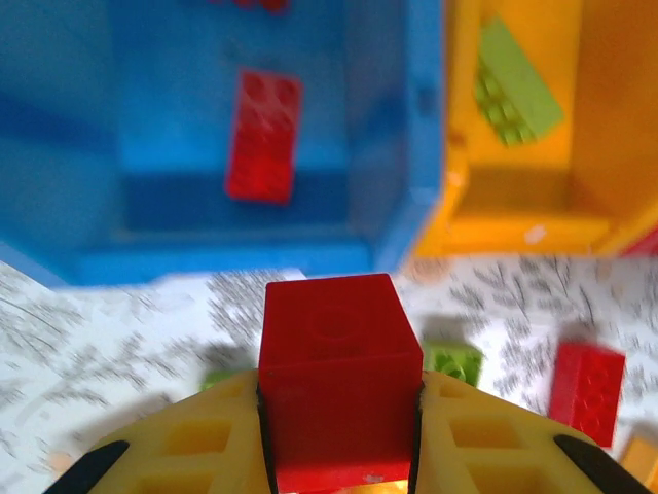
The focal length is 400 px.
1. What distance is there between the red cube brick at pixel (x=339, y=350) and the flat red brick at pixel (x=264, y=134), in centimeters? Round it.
15
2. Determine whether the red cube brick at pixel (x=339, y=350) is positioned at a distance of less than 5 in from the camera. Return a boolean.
true
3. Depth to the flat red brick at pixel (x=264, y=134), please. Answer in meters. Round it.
0.20
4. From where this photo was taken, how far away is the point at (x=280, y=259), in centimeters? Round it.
18
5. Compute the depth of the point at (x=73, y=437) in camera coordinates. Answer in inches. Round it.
9
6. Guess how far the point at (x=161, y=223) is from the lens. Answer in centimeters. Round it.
22
